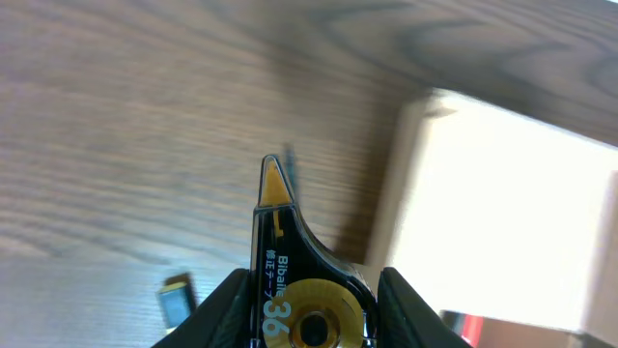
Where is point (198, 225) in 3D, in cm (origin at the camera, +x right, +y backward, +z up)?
(-10.4, -28.8, -4.7)

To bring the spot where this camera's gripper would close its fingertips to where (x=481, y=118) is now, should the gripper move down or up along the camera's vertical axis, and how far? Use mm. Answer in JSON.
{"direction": "up", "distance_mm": 74}

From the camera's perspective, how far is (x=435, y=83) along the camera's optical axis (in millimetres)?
331

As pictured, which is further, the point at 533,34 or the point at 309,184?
the point at 533,34

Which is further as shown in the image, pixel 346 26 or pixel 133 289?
pixel 346 26

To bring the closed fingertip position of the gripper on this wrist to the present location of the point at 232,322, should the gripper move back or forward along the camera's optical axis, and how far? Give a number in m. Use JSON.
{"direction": "back", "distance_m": 0.030}

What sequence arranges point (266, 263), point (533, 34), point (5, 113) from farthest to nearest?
point (533, 34)
point (5, 113)
point (266, 263)

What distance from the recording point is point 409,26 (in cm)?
32.4

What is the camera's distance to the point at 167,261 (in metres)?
0.283

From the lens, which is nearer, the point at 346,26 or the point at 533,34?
the point at 346,26

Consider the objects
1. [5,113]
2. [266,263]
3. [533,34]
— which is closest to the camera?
[266,263]

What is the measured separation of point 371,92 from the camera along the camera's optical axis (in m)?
0.317

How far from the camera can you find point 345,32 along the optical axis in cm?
31.1

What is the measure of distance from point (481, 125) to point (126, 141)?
0.951ft

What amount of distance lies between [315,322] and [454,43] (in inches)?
13.71

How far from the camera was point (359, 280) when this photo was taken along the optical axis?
8.3 cm

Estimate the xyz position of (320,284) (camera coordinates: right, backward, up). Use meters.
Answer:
(0.002, -0.077, -0.027)

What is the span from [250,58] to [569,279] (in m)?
0.330

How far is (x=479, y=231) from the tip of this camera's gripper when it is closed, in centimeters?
18.5

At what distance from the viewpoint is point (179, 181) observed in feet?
0.931

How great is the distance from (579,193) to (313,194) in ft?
0.722

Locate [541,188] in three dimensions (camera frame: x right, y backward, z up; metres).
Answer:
(0.177, -0.240, -0.011)

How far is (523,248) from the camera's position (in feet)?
0.785

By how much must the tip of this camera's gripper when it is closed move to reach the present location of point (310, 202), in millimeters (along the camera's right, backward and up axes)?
(0, -213, 6)

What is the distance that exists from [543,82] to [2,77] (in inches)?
20.94

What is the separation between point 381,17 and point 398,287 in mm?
311

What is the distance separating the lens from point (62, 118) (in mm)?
264
